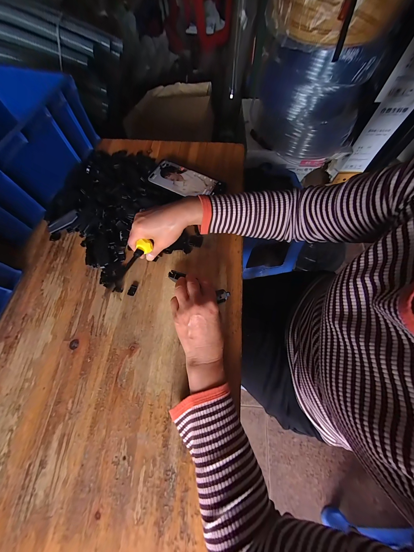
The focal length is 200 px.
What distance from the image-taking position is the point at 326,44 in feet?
1.794

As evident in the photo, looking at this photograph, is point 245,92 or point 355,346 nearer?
point 355,346

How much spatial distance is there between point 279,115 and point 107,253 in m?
0.761

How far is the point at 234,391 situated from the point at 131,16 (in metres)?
1.900

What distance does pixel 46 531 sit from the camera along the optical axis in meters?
0.246

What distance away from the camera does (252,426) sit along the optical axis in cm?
90.0

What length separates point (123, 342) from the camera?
0.326 meters

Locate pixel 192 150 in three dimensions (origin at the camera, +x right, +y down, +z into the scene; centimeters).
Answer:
(-3.4, -30.2, 48.3)

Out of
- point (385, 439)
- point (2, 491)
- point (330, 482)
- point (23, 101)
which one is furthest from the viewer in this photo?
point (330, 482)

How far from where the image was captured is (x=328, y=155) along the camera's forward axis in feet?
2.634

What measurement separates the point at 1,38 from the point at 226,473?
1037mm

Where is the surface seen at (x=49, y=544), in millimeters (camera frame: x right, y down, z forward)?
(-188, 322, 240)

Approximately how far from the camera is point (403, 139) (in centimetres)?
59.4

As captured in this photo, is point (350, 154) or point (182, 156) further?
point (350, 154)

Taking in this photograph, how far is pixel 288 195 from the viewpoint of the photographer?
0.330 meters

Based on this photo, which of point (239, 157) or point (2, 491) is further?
point (239, 157)

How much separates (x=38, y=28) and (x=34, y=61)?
0.081 meters

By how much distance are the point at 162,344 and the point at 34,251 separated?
317 millimetres

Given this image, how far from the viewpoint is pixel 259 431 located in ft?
2.938

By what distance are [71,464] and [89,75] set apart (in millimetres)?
908

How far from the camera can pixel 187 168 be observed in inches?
17.76

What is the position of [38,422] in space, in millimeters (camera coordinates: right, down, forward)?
(-242, 210, 289)

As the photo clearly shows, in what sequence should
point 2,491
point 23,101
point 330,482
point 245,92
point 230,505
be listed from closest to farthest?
point 230,505 → point 2,491 → point 23,101 → point 330,482 → point 245,92
